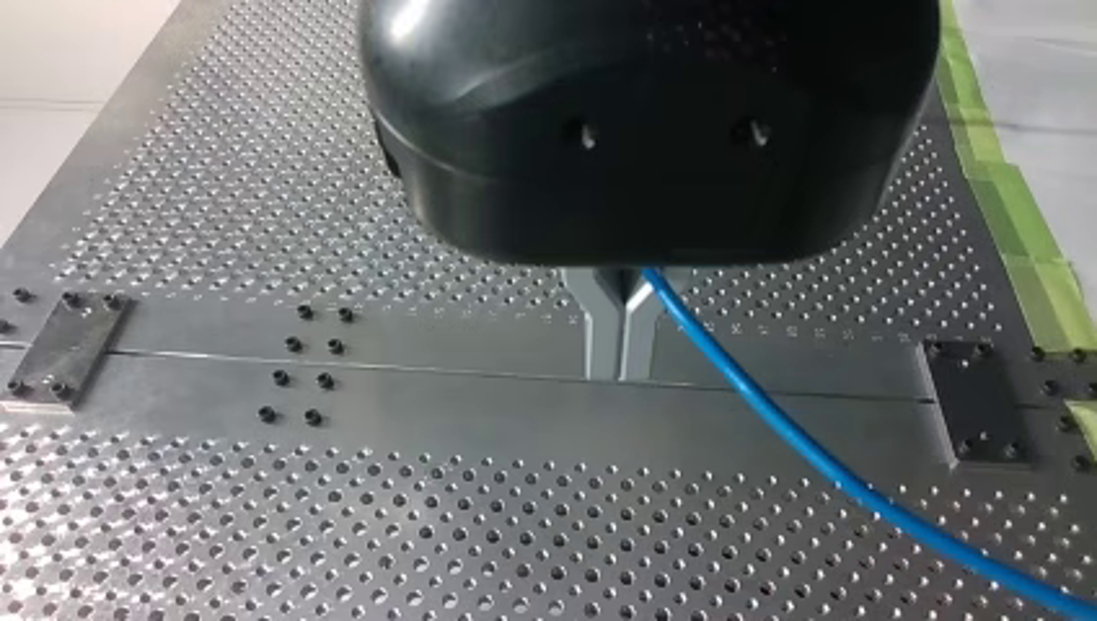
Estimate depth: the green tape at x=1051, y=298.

59.8 cm

